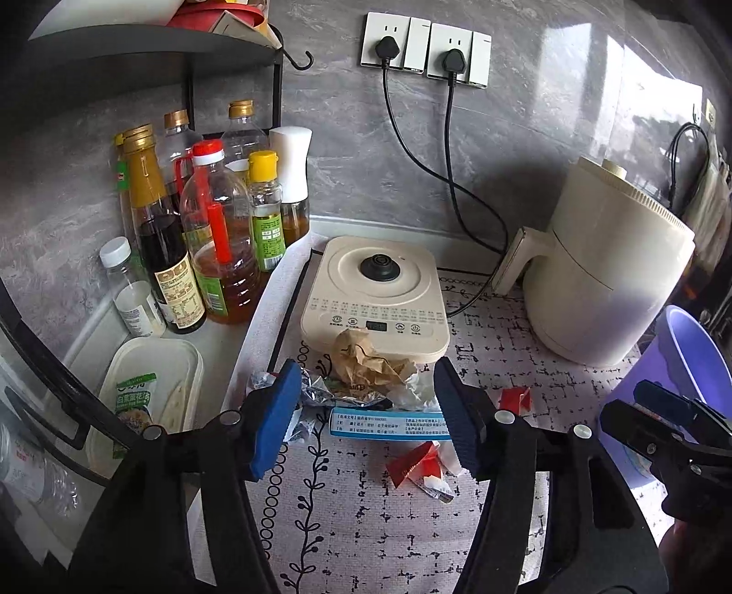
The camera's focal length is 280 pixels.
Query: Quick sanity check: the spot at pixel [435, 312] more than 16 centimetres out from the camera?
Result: Yes.
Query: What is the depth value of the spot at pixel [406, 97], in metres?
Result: ~0.321 metres.
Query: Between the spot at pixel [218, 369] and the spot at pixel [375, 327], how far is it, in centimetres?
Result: ~18.5 centimetres.
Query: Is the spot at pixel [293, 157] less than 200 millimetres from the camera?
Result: No.
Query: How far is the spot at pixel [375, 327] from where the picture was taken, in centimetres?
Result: ~31.3 centimetres.
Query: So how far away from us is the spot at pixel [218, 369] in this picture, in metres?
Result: ~0.278 metres.
